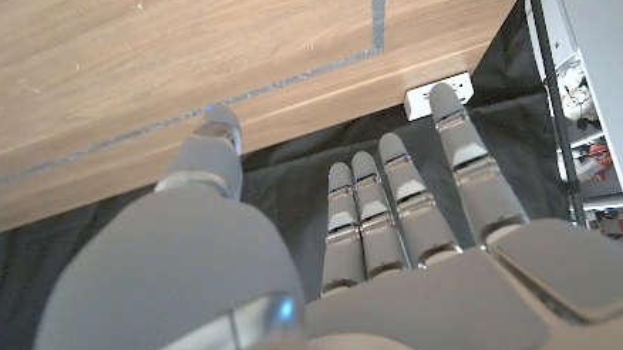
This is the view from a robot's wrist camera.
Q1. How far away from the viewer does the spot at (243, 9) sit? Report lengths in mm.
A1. ~380 mm.

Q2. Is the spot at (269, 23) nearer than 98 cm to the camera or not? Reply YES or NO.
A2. YES.

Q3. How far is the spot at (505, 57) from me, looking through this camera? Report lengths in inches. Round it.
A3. ~29 in.

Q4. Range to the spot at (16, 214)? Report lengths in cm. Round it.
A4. ~87 cm.

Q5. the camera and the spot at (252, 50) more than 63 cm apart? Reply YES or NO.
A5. NO.

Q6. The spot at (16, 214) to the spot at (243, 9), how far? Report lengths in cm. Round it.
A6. ~87 cm.

